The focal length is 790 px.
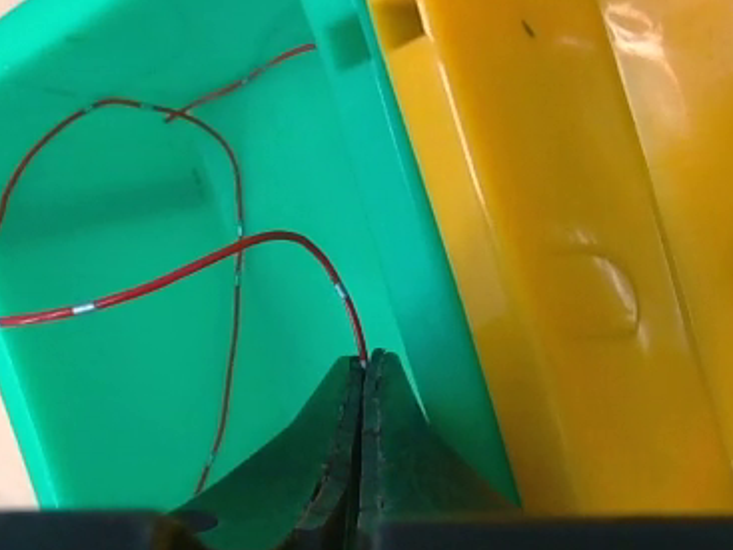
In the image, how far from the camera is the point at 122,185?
0.213 m

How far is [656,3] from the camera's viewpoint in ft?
0.525

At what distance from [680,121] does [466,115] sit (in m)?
0.073

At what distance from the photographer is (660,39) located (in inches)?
6.34

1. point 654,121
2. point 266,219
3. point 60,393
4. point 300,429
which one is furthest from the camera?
point 266,219

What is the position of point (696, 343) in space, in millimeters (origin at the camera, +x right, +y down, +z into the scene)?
(72, 15, 169)

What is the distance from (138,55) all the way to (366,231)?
72 mm

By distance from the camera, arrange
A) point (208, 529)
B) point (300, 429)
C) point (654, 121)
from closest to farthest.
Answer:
point (208, 529)
point (300, 429)
point (654, 121)

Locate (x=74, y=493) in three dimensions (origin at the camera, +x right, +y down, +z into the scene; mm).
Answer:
(-69, 51, 188)

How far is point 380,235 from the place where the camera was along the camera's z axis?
0.397 feet

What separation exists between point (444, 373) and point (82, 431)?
114 mm

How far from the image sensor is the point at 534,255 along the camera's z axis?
4.54 inches

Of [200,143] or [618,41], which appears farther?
[200,143]

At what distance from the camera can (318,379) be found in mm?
229

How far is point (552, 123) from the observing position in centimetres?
13.5

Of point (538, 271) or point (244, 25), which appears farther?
point (244, 25)

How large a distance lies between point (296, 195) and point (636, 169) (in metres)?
0.096

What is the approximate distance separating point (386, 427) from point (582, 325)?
0.038 meters

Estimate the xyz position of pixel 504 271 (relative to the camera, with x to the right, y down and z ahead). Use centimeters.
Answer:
(1.9, -0.1, 10.9)

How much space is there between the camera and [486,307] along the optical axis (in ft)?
0.360

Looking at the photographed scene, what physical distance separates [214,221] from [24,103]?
2.61 inches

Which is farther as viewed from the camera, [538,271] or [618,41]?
[618,41]

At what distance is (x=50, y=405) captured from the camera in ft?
0.615
